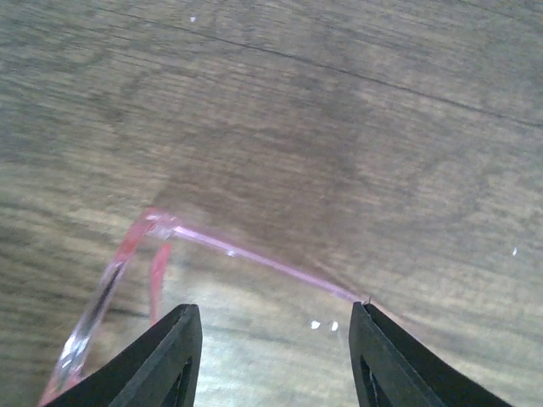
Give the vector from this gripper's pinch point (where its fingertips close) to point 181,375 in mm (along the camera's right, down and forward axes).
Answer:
(-24, 9, -13)

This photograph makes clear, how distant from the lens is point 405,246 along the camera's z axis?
135 mm

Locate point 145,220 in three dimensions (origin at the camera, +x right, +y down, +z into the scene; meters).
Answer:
(-0.048, 0.006, 0.129)

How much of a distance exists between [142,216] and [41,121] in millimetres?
52

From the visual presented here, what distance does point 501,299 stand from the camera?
13.9cm

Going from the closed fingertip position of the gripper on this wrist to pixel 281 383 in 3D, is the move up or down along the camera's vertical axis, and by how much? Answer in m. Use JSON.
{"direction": "down", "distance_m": 0.040}

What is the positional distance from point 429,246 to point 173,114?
115 mm

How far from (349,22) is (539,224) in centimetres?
11.5

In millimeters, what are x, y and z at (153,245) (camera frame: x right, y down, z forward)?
(-45, 16, 130)

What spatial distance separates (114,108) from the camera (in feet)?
0.412

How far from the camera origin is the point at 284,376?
0.136 m

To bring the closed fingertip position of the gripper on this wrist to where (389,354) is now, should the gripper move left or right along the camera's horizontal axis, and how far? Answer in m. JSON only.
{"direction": "right", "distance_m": 0.024}

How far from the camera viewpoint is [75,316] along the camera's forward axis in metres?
0.130

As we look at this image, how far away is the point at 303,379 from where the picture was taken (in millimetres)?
136

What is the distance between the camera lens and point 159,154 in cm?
12.8

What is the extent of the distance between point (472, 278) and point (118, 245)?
0.476ft

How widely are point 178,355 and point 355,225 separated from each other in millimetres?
83

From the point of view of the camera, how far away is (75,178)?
4.97 inches

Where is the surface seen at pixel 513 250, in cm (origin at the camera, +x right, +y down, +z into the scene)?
(10.3, 2.0, 13.8)

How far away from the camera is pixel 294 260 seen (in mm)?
133

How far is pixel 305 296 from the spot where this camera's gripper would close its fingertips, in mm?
41

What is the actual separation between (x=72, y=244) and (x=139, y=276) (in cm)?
2.9
